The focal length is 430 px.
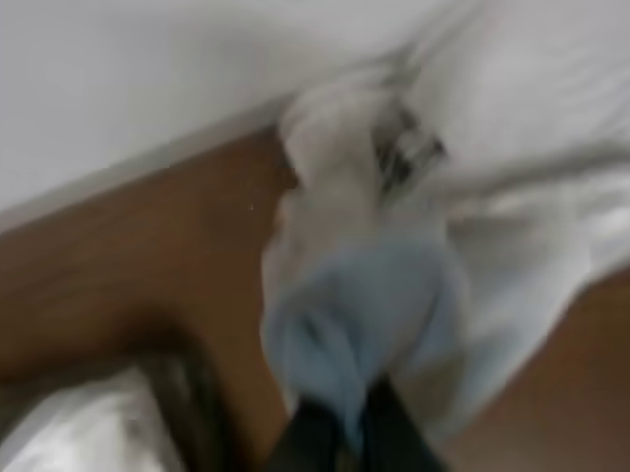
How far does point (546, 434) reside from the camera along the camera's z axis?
1.181 feet

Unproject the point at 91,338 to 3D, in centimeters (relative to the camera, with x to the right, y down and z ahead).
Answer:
(-25.3, 11.7, 49.6)

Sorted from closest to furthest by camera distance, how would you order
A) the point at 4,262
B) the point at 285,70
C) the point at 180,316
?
the point at 285,70 → the point at 180,316 → the point at 4,262

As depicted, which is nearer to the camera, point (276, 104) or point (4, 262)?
point (276, 104)

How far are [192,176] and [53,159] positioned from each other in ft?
0.482

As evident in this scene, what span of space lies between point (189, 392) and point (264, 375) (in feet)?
0.256

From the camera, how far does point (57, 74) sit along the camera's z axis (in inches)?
14.55

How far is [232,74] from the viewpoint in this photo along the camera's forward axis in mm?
421

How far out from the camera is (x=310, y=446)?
0.199 feet

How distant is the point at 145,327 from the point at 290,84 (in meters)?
0.311

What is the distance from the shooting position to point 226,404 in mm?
435

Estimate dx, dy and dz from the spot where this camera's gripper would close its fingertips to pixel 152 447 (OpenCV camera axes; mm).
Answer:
(-126, 125, 230)

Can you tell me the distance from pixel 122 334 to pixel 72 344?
62 millimetres

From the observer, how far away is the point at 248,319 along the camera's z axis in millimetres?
462

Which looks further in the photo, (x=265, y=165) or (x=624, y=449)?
(x=265, y=165)

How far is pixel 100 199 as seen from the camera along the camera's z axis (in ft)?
1.856

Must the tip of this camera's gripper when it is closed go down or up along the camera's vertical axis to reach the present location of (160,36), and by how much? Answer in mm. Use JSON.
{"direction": "up", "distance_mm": 203}

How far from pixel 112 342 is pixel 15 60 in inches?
11.55

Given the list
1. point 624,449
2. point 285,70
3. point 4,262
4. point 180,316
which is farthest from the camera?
point 4,262

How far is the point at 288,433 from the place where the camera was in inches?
2.57

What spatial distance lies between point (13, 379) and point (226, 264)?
0.897 feet

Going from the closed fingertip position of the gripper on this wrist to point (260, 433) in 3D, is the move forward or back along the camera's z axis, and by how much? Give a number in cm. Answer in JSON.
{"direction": "forward", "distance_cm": 32.3}

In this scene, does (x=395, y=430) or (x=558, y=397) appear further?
(x=558, y=397)

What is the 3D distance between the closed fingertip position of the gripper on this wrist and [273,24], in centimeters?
37.0

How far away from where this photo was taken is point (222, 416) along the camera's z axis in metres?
0.432

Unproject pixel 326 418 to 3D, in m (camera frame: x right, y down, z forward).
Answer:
(0.002, 0.029, 0.068)

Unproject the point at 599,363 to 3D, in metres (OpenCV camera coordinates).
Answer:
(0.259, 0.117, 0.370)
